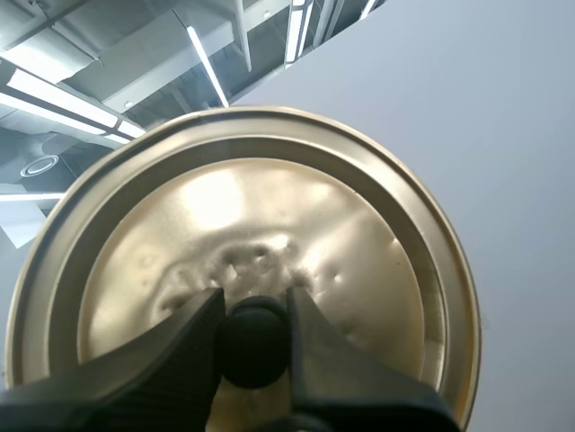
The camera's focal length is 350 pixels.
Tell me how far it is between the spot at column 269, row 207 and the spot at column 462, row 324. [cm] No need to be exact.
approximately 9 cm

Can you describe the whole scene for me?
A round, gold-coloured metal object with a raised rim and a dented middle fills much of the view, with dark gripper parts and a dark round shape in front of it at the bottom. A plain pale grey surface lies to the right. At the upper left there are bright strip lights and what looks like an open ceiling with beams and pipes.

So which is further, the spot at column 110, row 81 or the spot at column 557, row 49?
the spot at column 110, row 81

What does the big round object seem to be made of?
Shiny gold-toned metal

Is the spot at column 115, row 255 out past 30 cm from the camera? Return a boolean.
false

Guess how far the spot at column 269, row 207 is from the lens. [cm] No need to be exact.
approximately 15 cm

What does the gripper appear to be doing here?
It seems to be reaching for or handling a round, dented metal object.

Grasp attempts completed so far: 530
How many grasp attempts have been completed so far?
So far, 530 grasp attempts have been completed.

